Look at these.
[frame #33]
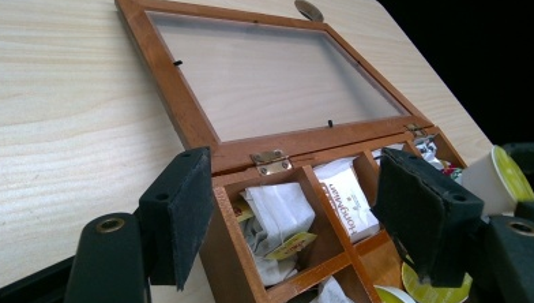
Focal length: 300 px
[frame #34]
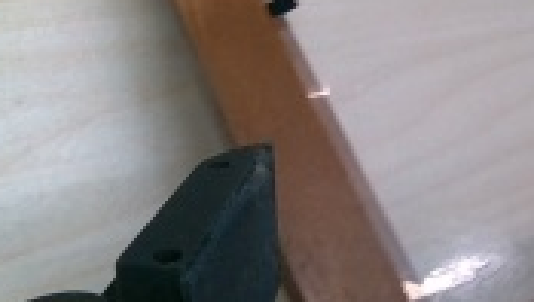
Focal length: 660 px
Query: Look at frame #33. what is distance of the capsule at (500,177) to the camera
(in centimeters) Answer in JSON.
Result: {"result_cm": 20.0}
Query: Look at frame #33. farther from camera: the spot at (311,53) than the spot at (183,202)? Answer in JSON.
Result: {"result": true}
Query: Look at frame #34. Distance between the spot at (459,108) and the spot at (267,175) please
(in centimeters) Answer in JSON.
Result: {"result_cm": 10.4}
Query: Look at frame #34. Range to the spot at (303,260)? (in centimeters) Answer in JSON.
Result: {"result_cm": 10.9}
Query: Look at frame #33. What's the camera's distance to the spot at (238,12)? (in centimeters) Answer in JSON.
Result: {"result_cm": 31.2}
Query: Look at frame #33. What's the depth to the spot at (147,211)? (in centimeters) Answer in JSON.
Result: {"result_cm": 6.9}
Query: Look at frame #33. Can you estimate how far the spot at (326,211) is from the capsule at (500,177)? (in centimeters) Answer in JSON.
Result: {"result_cm": 13.0}
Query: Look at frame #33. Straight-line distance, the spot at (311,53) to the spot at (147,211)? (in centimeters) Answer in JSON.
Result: {"result_cm": 32.3}
